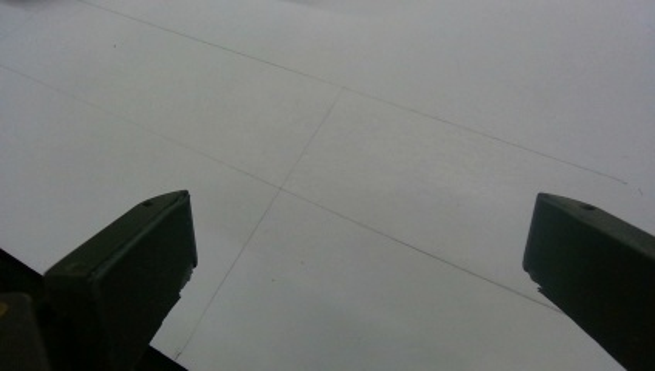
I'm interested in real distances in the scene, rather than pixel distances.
- the spot at pixel (243, 342) / the spot at pixel (334, 231) distance: 75 millimetres
- the spot at pixel (390, 68) / the spot at pixel (232, 288) distance: 187 millimetres
- camera range to the spot at pixel (519, 61): 246 millimetres
- depth to the spot at pixel (220, 271): 188 millimetres
- foreground pick, the spot at pixel (243, 342) vs the spot at pixel (373, 39): the spot at pixel (243, 342)
- 3D distance between the spot at pixel (519, 61) and the spot at pixel (220, 271): 253 millimetres
